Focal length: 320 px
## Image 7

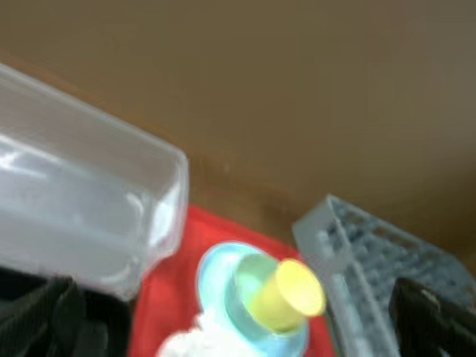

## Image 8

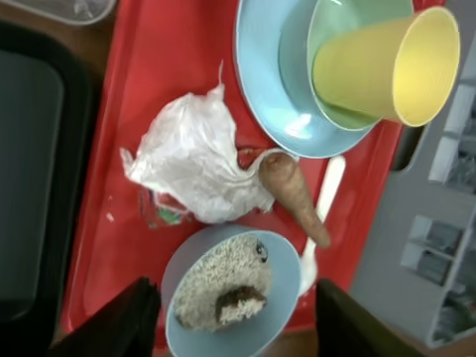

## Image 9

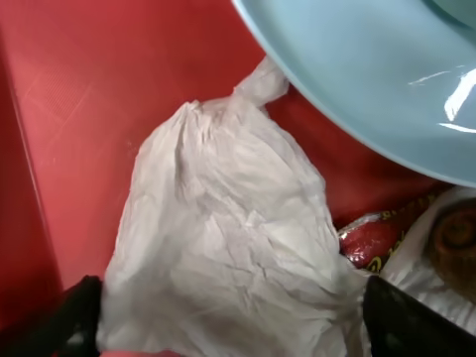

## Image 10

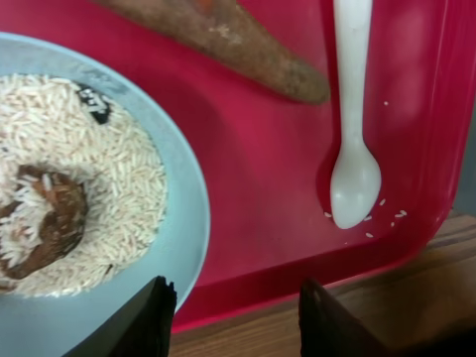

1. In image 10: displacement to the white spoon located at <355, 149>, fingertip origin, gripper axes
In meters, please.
right 0.066 / up 0.010 / forward 0.094
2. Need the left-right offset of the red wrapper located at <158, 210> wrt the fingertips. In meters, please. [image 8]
left 0.057
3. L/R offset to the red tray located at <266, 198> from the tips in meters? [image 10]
right 0.017
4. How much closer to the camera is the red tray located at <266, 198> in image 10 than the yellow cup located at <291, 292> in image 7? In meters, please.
0.223
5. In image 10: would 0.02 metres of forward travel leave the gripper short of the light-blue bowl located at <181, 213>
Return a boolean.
true
